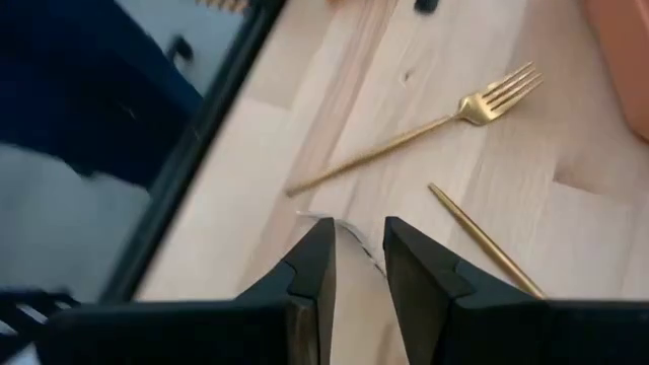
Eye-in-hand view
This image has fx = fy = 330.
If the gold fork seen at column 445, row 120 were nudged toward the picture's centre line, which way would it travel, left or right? left
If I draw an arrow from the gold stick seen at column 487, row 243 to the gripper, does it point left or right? left
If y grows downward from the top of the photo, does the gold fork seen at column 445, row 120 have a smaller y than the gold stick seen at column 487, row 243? yes
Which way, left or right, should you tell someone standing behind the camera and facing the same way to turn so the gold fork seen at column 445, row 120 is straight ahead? right
